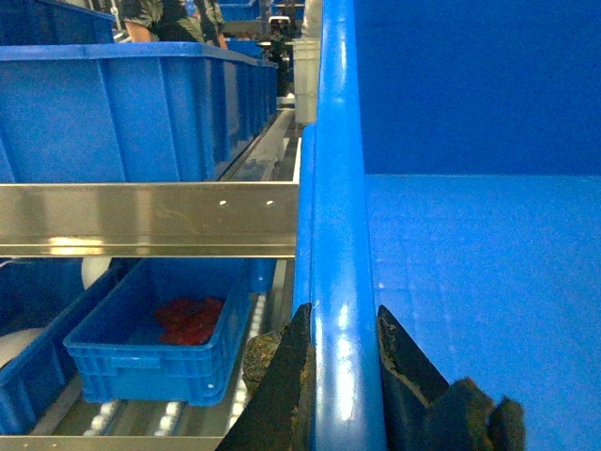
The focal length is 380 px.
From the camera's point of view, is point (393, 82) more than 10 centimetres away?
Yes
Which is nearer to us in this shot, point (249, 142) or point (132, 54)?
Point (132, 54) is nearer the lens.
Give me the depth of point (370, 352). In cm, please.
Roughly 8.6 centimetres from the viewpoint.
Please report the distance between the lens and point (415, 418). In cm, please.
About 7.1 centimetres.
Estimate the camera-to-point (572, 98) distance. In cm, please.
About 24.5 centimetres from the camera.
